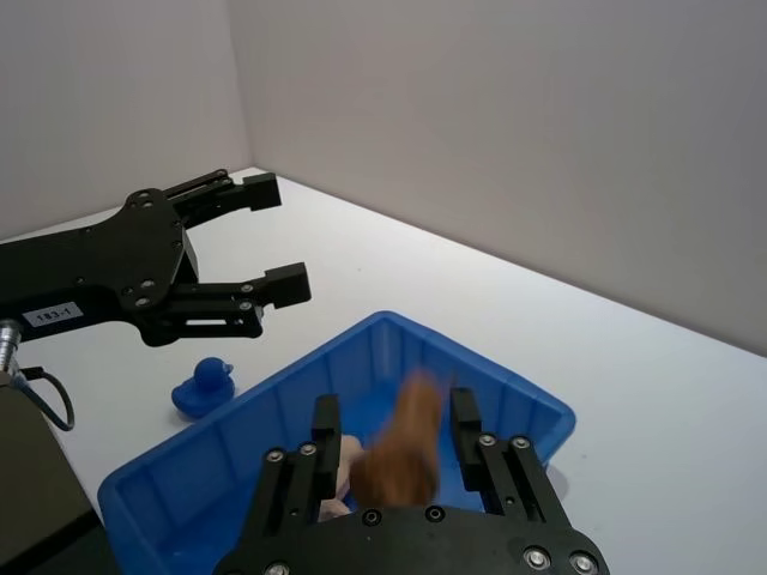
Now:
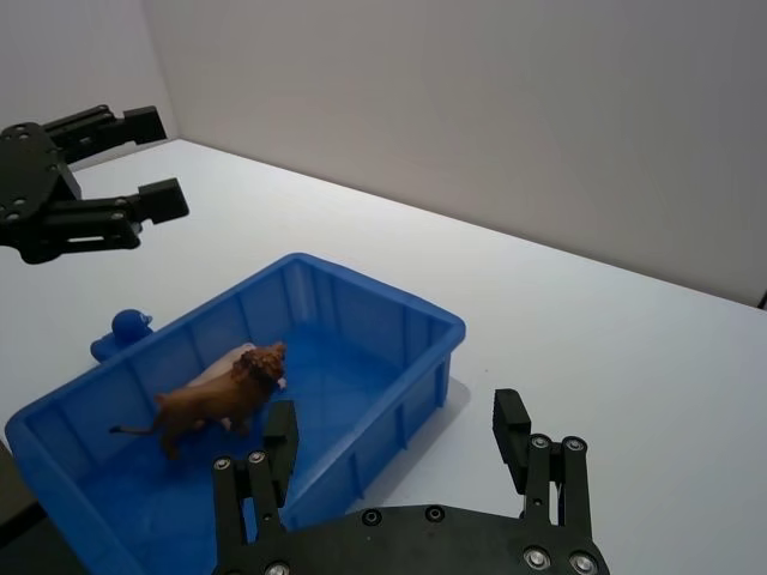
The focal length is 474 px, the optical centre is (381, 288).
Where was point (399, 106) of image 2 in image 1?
[488, 153]
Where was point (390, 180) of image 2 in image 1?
[469, 226]
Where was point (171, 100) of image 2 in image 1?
[249, 129]
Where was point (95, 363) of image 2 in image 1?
[173, 408]
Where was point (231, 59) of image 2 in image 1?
[314, 94]
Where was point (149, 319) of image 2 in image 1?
[230, 368]
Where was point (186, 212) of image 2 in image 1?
[308, 298]
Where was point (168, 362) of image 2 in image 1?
[253, 424]
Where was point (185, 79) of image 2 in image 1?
[265, 110]
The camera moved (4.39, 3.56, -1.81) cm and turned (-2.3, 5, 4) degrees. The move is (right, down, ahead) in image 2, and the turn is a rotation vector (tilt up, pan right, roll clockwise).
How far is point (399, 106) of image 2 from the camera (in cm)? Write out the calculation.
In image 1: (488, 153)
Lens distortion: small
Without the rotation = (488, 153) rotated by (2.3, -5, -4) degrees = (436, 129)
Parallax in x = 436 - 399 = 37 px
Pixels from centre = 436 - 381 = 55 px
Depth = (focal length * move right - pixels from centre * move ahead) / parallax = (474 * 4.39 - 55 * (-1.81)) / 37 = (2080.86 - (-99.55)) / 37 = 2180.41 / 37 = 58.9 cm
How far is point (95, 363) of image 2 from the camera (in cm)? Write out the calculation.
In image 1: (173, 408)
Lens distortion: small
Without the rotation = (173, 408) rotated by (2.3, -5, -4) degrees = (133, 409)
Parallax in y = 409 - 363 = 46 px
Pixels from centre = 409 - 288 = 121 px
Depth = (focal length * move down - pixels from centre * move ahead) / parallax = (474 * 3.56 - 121 * (-1.81)) / 46 = (1687.44 - (-219.01)) / 46 = 1906.45 / 46 = 41.4 cm
